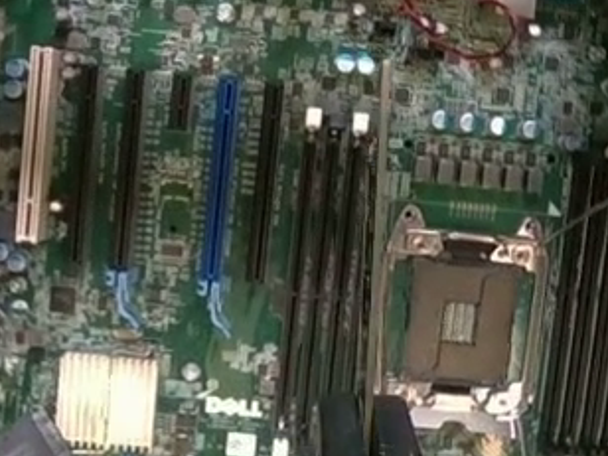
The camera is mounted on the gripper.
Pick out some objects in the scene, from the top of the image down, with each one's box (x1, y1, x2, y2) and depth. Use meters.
1. white PCI slot: [16, 45, 63, 245]; 0.338 m
2. black RAM slot: [67, 65, 101, 266]; 0.348 m
3. black RAM slot: [109, 69, 146, 272]; 0.349 m
4. black RAM slot: [166, 71, 193, 130]; 0.344 m
5. blue expansion slot: [197, 77, 241, 336]; 0.343 m
6. black RAM slot: [247, 83, 282, 282]; 0.349 m
7. black RAM slot: [296, 128, 342, 450]; 0.359 m
8. black RAM slot: [274, 132, 318, 426]; 0.358 m
9. black RAM slot: [330, 138, 367, 393]; 0.360 m
10. black RAM slot: [543, 164, 594, 448]; 0.365 m

